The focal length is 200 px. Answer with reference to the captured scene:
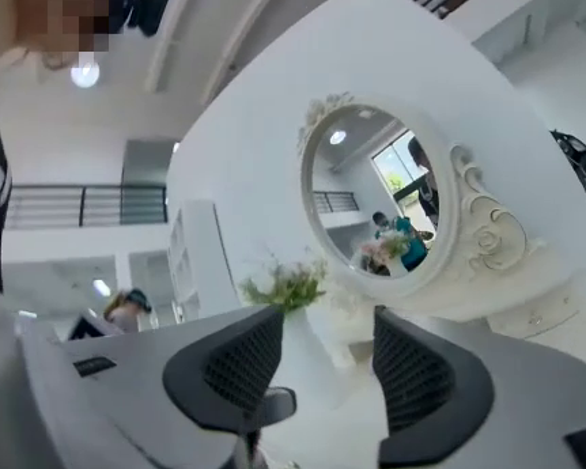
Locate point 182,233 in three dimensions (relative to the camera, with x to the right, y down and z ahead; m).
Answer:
(-0.847, 0.005, 1.537)

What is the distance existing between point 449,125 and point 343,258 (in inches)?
20.68

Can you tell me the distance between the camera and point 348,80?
570 millimetres

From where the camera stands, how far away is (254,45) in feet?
11.700

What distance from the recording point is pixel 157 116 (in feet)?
14.520

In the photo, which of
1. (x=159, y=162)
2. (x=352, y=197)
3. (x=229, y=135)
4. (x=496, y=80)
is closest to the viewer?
(x=496, y=80)

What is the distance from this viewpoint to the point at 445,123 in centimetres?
37.4

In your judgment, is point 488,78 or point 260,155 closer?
point 488,78

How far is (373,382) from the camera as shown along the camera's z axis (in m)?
0.413

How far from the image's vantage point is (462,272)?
387mm

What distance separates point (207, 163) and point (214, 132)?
0.891 feet

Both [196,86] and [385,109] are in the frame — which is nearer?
[385,109]

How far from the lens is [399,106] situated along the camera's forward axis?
439 mm

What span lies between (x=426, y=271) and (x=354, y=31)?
0.859 meters

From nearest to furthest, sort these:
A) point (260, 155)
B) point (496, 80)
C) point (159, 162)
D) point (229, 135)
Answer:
point (496, 80) → point (260, 155) → point (229, 135) → point (159, 162)

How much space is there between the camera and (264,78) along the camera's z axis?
3.159 ft

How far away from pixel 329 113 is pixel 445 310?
2.207 ft

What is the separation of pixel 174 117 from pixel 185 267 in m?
5.098

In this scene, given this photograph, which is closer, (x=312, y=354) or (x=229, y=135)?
(x=312, y=354)

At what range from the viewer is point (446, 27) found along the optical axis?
11.87 inches

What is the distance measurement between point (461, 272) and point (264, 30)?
5470 millimetres

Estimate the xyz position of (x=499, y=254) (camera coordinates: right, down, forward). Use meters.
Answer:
(0.437, 0.062, 0.313)

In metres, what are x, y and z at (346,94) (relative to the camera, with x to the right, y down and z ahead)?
(0.159, -0.448, 0.548)
